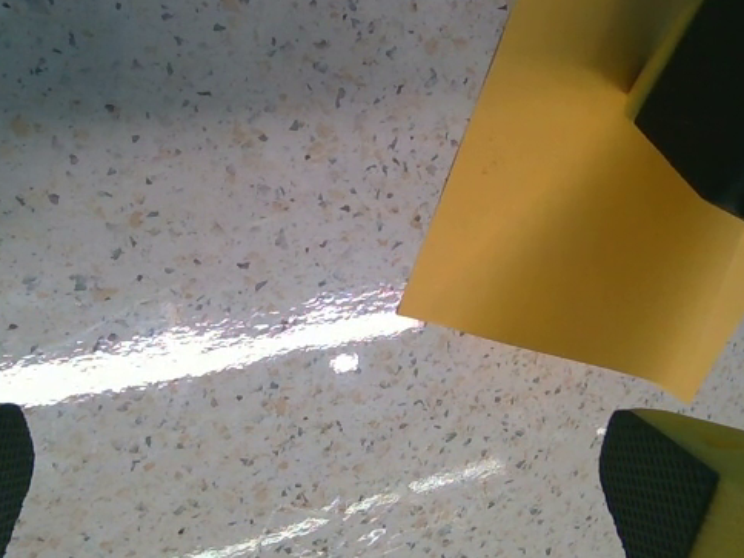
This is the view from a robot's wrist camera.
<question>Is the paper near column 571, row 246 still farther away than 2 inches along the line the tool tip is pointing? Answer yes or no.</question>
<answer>yes</answer>
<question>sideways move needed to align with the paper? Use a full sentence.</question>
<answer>The lateral shift required before the jaws line up with the paper is 3.3 inches to the right.</answer>
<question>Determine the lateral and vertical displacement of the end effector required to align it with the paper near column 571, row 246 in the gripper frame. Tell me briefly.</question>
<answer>Shift 3.3 inches to the right and 1.0 inches down.</answer>
